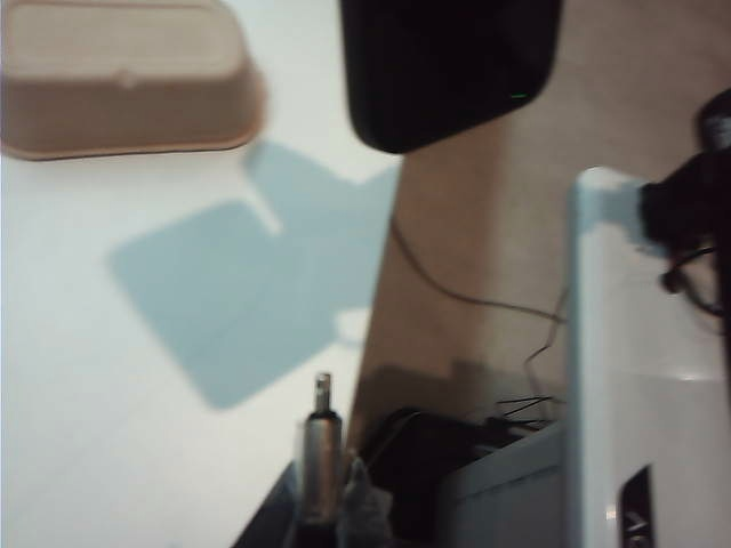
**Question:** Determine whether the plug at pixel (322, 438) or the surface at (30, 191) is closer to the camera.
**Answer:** the plug at pixel (322, 438)

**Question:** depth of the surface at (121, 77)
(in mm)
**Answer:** approx. 322 mm

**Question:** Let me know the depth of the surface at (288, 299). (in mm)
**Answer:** approx. 346 mm

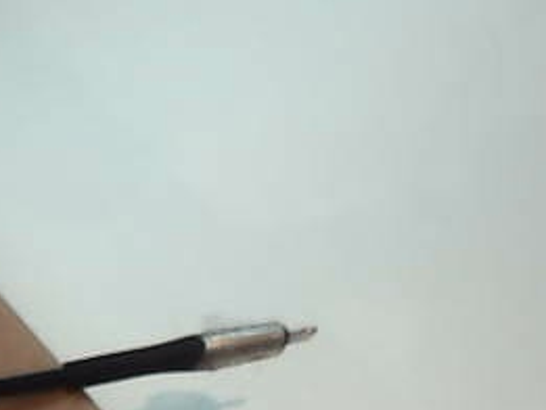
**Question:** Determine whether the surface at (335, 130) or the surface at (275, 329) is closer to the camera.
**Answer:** the surface at (275, 329)

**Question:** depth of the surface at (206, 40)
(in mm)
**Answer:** approx. 291 mm

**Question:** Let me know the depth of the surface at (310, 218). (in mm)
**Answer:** approx. 268 mm

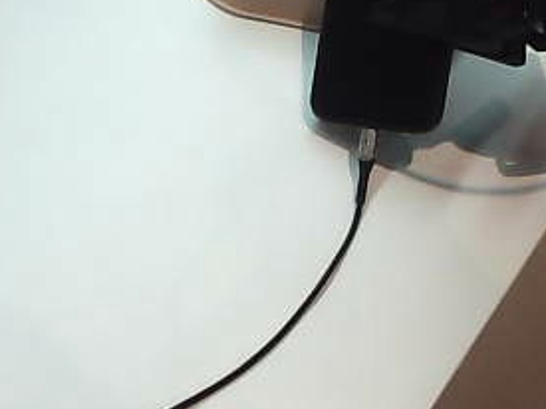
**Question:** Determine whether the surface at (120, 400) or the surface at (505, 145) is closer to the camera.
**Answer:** the surface at (120, 400)

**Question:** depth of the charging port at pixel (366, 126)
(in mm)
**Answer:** approx. 518 mm

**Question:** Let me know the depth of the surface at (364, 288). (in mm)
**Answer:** approx. 494 mm

